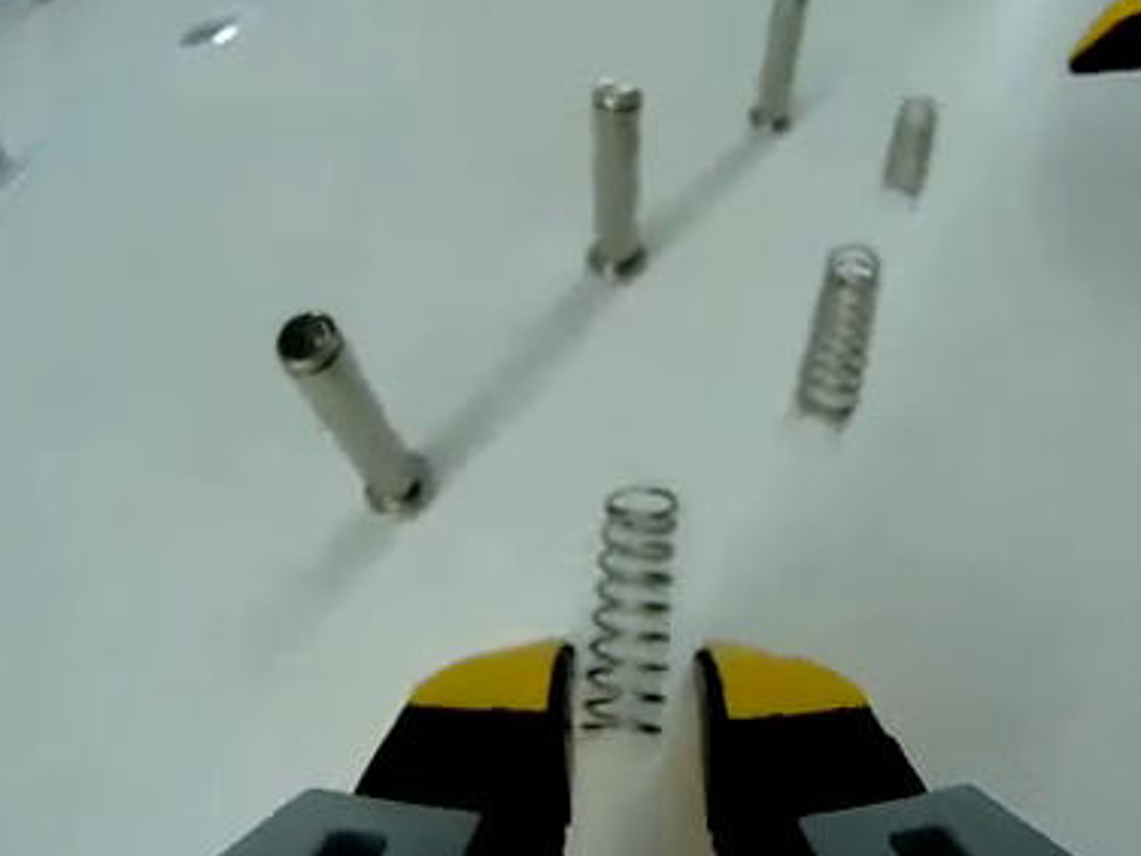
Q: What's the distance from my viewpoint to the spring located at [623, 681]? Use cm. No need to be exact.
A: Approximately 12 cm.
Q: Does the spring located at [623, 681] fit in 3 cm of space side to side?
A: Yes.
Q: What's the camera depth reading for the metal pin located at [617, 256]? Use cm. No need to be exact.
A: Approximately 18 cm.
